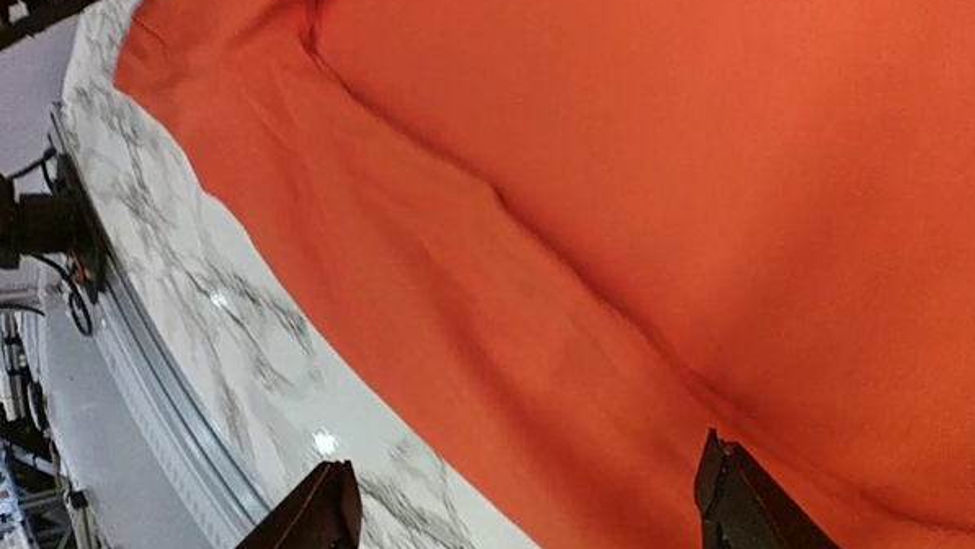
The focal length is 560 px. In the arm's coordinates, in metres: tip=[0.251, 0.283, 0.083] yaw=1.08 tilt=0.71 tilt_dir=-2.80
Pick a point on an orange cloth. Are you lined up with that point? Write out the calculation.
Orange cloth: at (629, 129)
Where the gripper would land if it went straight down: (647, 383)
Gap right in the image ≈ -0.006 m
Gap up in the image ≈ 0.073 m
Image right, in the arm's axes = (cos(yaw), sin(yaw)) = (cos(1.08), sin(1.08)) = (0.471, 0.882)
Image up, in the arm's axes = (-sin(yaw), cos(yaw)) = (-0.882, 0.471)
Move = gap right · image right + gap up · image up = -0.006 · (0.471, 0.882) + 0.073 · (-0.882, 0.471) = (-0.067, 0.029) m
New position = tip + move = (0.251, 0.283) + (-0.067, 0.029) = (0.184, 0.312) m
Distance to move = √((-0.067)² + 0.029²) = 0.073 m
Lined up (within 0.02 m)? 0.073 ≥ 0.02, so no
